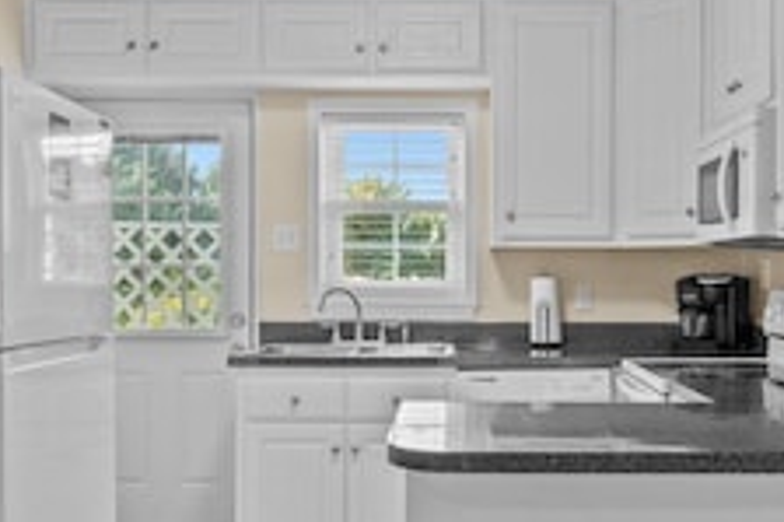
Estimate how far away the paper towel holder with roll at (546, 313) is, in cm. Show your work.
Edge pixels: (546, 274), (546, 352)
Real size ≈ 33.4 cm
Size in pixels = 352 - 274 = 78 px
Focal length ≈ 1100 px
Distance = focal length · real size / size in pixels = 1100 · 33.4 / 78 = 471.0 cm
